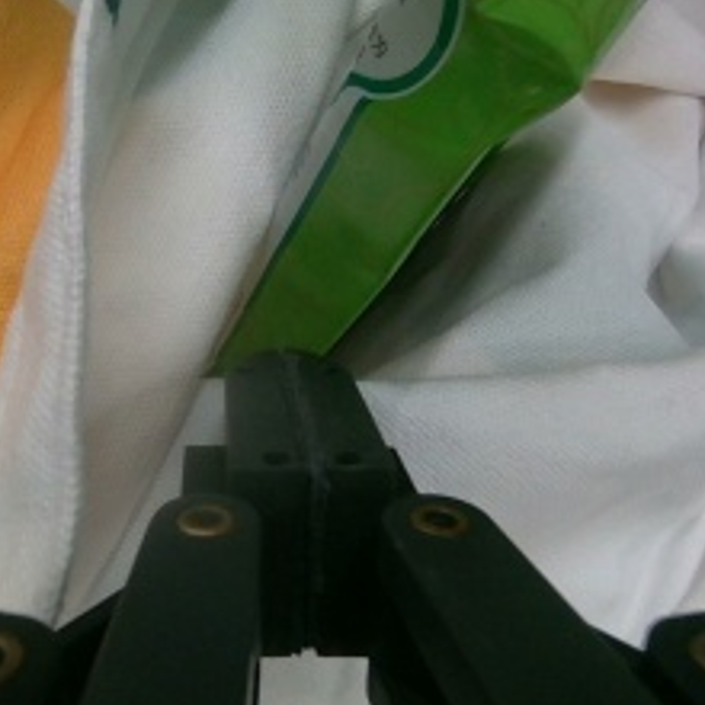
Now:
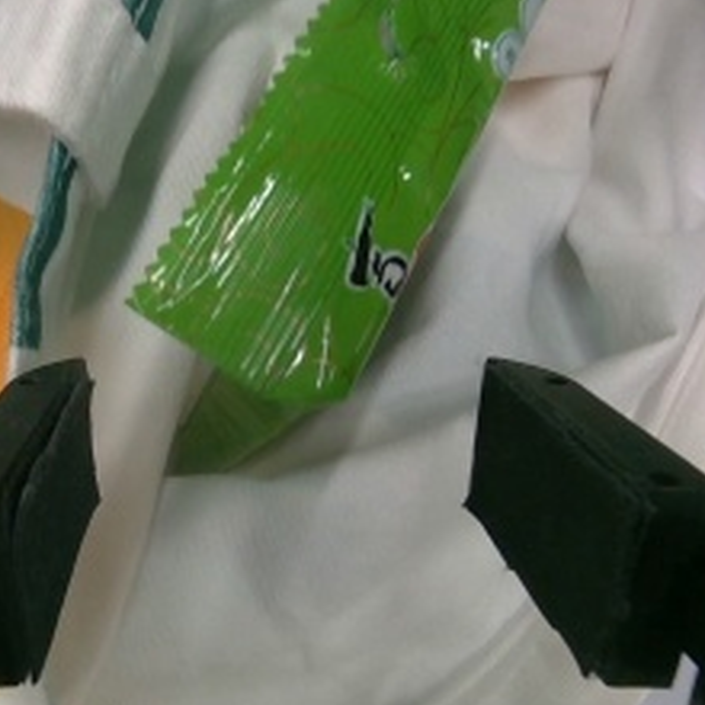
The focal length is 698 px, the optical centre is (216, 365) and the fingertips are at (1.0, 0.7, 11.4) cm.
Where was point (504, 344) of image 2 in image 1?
[641, 313]
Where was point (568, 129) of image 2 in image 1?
[677, 146]
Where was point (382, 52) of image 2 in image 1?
out of view
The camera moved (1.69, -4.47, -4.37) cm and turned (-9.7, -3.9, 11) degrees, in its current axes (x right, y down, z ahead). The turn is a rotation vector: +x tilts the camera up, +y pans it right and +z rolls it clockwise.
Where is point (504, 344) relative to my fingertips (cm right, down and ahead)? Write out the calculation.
Match in image 1: (641, 313)
Lens distortion: small
Without the rotation = (641, 313) rotated by (9.7, 3.9, -11) degrees = (696, 94)
Disparity in y = 94 − 344 = -250 px
Pixels from centre = 94 − 365 = -271 px
Depth = (focal length × move down − pixels from centre × move ahead) ÷ disparity = (698 × (-4.47) − (-271) × (-4.37)) ÷ (-250) = (-3120.06 − 1184.27) ÷ (-250) = -4304.33 ÷ (-250) = 17.2 cm
Right of the camera = (x − centre x) × depth ÷ focal length = (504 − 216) × 17.2 ÷ 698 = 7.1 cm
Down from the camera = (y − centre y) × depth ÷ focal length = (344 − 365) × 17.2 ÷ 698 = -0.5 cm
From the fingertips = (right, down, depth) − fingertips = (7.1, -0.5, 17.2) − (1.0, 0.7, 11.4) = (6.1, -1.2, 5.8) cm
Between the fingers? no
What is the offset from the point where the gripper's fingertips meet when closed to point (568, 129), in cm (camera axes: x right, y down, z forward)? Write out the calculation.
Match in image 1: (677, 146)
Lens distortion: small
Without the rotation = (677, 146) rotated by (9.7, 3.9, -11) degrees = (722, -111)
Disparity in y = -111 − 129 = -240 px
Pixels from centre = -111 − 365 = -476 px
Depth = (focal length × move down − pixels from centre × move ahead) ÷ disparity = (698 × (-4.47) − (-476) × (-4.37)) ÷ (-240) = (-3120.06 − 2080.12) ÷ (-240) = -5200.18 ÷ (-240) = 21.7 cm
Right of the camera ≈ 11.1 cm
Down from the camera ≈ -7.4 cm
From the fingertips = (right, down, depth) − fingertips = (11.1, -7.4, 21.7) − (1.0, 0.7, 11.4) = (10.1, -8.1, 10.3) cm
Between the fingers? no
